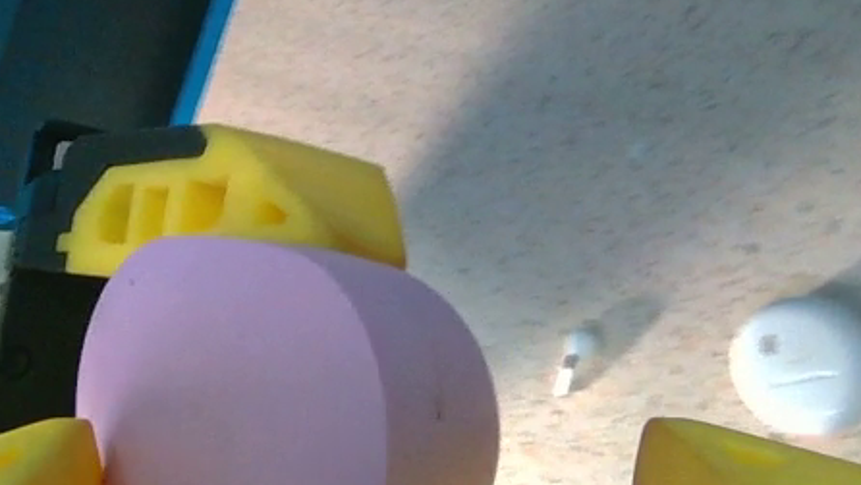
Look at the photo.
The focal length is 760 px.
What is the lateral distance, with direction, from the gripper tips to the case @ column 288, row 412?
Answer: left 0.8 centimetres
